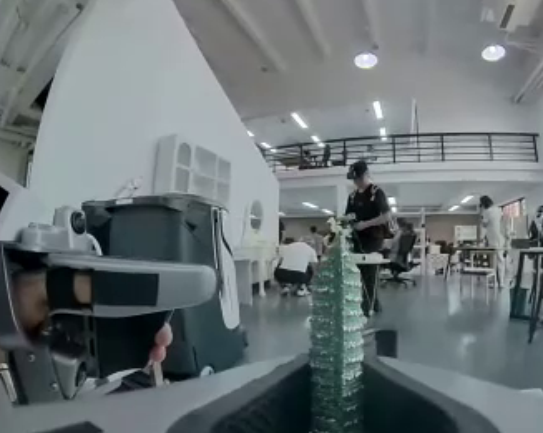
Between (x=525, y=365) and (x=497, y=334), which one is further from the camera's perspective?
(x=497, y=334)

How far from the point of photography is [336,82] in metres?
6.014

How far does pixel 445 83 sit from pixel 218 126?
5517 millimetres

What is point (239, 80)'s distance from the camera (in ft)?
22.622

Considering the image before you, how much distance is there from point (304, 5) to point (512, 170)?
5.849m

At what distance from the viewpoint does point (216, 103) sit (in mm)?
3412

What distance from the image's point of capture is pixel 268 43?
5.542 m

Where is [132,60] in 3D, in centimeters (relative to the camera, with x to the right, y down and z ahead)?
(-134.9, -141.9, 211.6)

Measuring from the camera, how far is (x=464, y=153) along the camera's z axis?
4.693 m

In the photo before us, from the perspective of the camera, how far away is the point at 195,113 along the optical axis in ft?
10.008

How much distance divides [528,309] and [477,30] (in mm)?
5669

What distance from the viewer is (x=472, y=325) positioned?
168.1cm

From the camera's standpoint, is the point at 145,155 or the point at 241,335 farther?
the point at 145,155

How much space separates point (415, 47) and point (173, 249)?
6701mm

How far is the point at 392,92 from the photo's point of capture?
17.945 ft

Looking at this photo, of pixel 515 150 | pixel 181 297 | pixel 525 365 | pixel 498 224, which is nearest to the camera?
pixel 181 297

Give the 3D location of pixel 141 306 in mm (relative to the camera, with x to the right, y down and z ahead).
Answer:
(-77, 50, 141)
